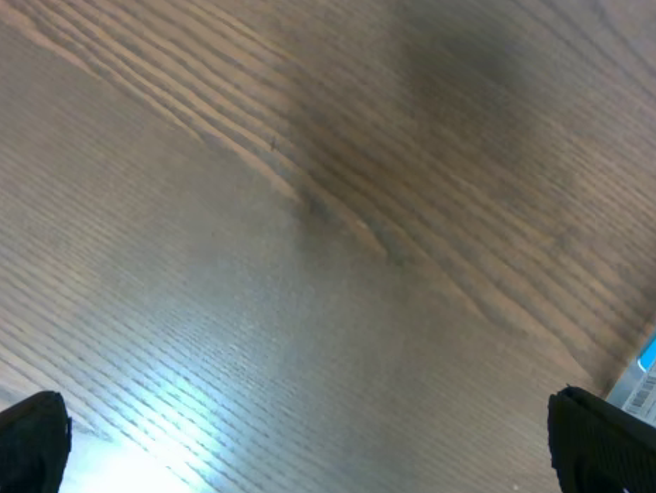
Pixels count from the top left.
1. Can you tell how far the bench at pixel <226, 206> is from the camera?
28.9 cm.
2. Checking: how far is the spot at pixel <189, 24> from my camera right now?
29.6 cm.
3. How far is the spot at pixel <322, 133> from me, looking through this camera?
29.9 cm.
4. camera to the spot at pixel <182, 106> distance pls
29.1 cm.
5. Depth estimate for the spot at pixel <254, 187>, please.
29.2 cm.
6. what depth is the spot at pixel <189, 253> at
28.5 cm.
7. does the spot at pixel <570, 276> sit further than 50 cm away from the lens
No.
